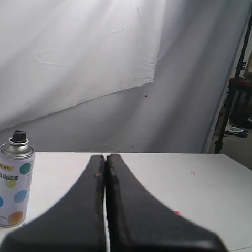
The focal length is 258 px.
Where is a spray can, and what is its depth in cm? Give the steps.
Location: (13, 181)
Edges: (7, 226), (19, 131)
Span in the image = sqrt((19 - 7)^2 + (226 - 131)^2) = 96 px
Physical span ≈ 16.4 cm
Depth = focal length * physical span / span in the image = 258 * 16.4 / 96 = 44.1 cm
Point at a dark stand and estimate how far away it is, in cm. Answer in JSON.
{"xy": [234, 86], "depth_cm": 130.4}
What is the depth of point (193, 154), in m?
0.953
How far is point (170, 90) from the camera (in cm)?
118.2
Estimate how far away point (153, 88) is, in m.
1.141
